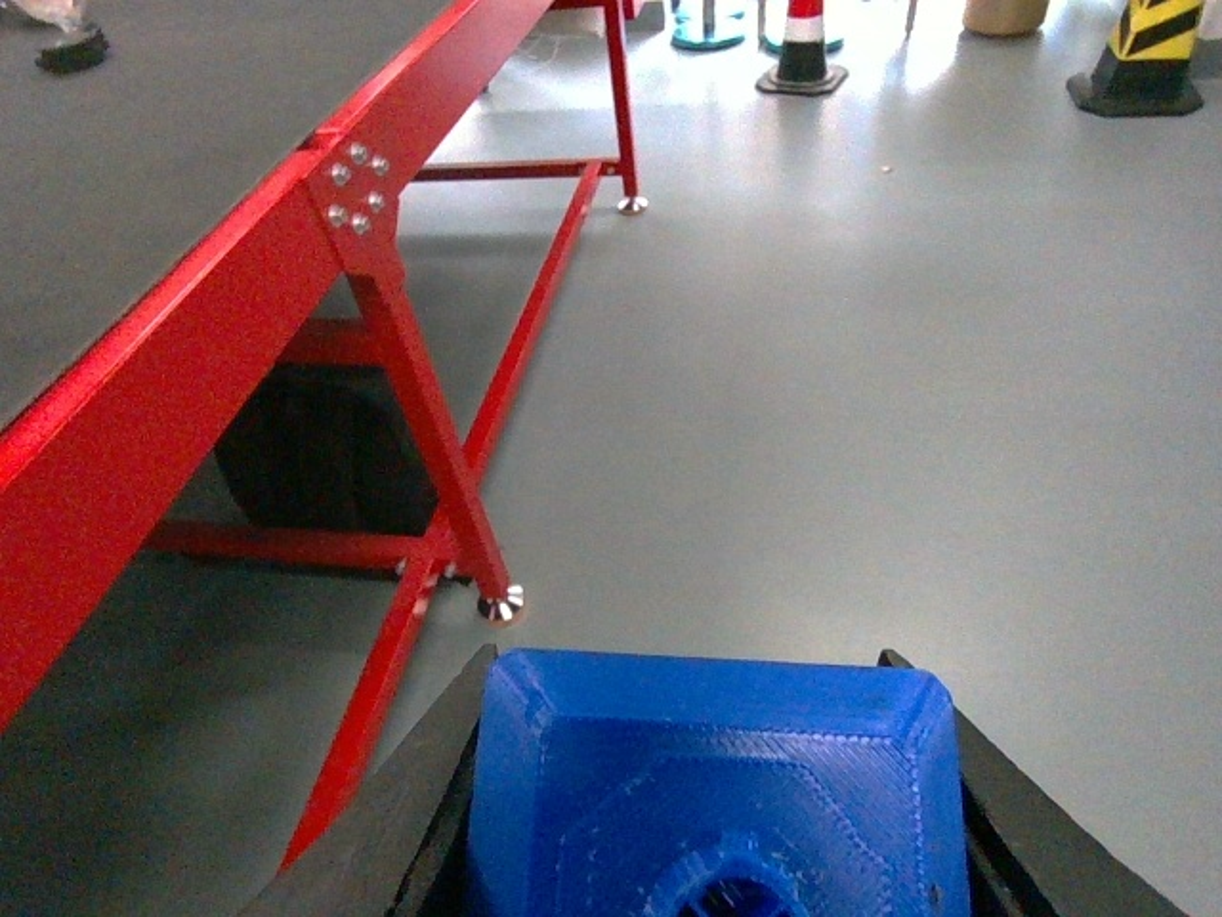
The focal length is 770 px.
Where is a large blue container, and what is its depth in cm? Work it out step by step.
Location: (652, 784)
Edges: (476, 783), (959, 783)
Apparent size = 959 − 476 = 483 px
Physical size ≈ 4.4 cm
Depth = focal length × physical size ÷ apparent size = 770 × 4.4 ÷ 483 = 7.0 cm
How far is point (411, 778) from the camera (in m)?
0.075
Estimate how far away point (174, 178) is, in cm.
67.2
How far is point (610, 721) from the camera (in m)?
0.065
